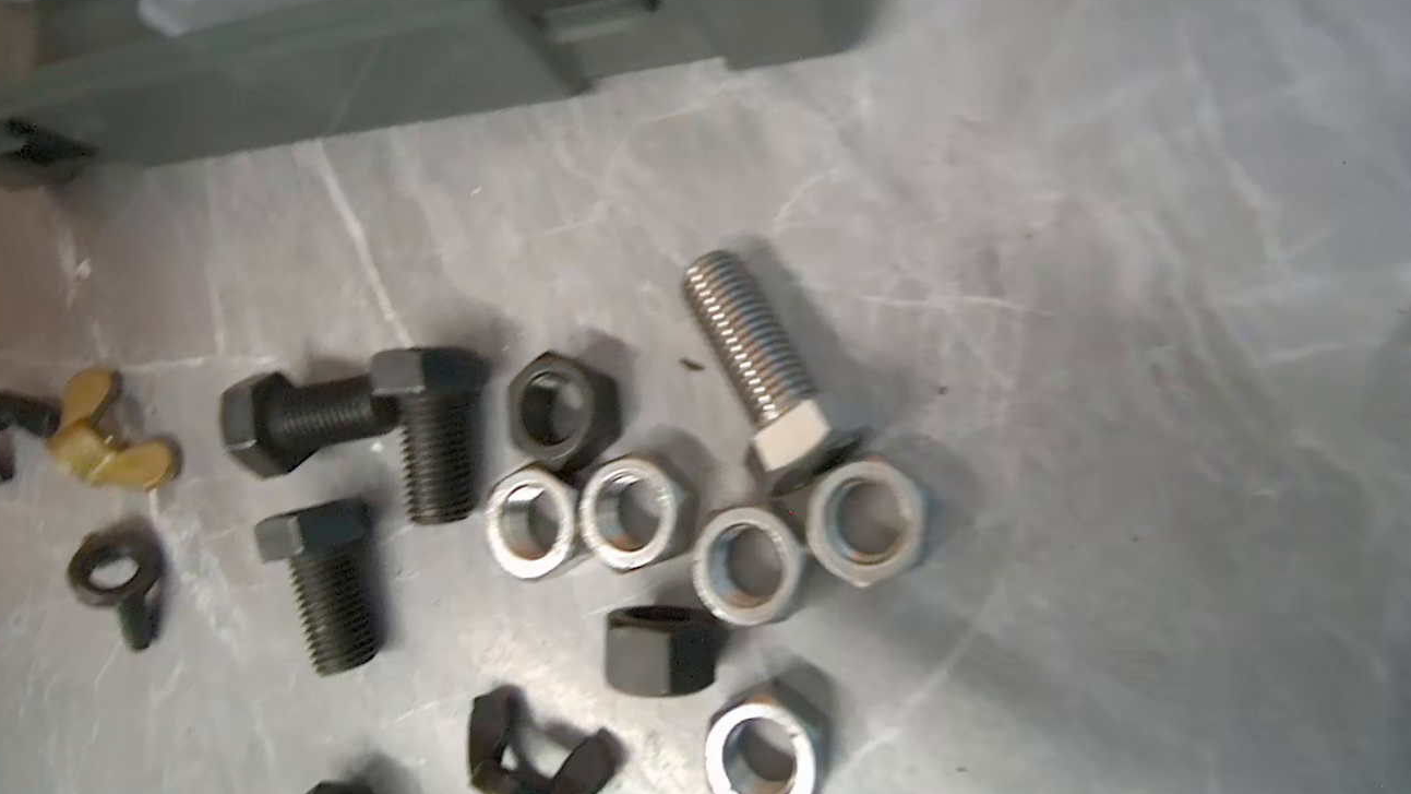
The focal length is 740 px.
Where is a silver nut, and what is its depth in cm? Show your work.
Location: (863, 566)
Endpoints: (806, 522), (927, 522)
Size in the image = 927 − 806 = 121 px
Physical size ≈ 2.4 cm
Distance = focal length × physical size ÷ size in the image = 740 × 2.4 ÷ 121 = 14.7 cm
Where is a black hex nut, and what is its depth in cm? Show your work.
Location: (660, 643)
Endpoints: (605, 652), (717, 652)
Size in the image = 717 − 605 = 112 px
Physical size ≈ 2.3 cm
Distance = focal length × physical size ÷ size in the image = 740 × 2.3 ÷ 112 = 15.2 cm
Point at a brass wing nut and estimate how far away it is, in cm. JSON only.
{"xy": [85, 448], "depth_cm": 21.9}
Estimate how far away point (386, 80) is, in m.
0.173
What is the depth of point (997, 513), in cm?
15.0
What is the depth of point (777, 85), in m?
0.170
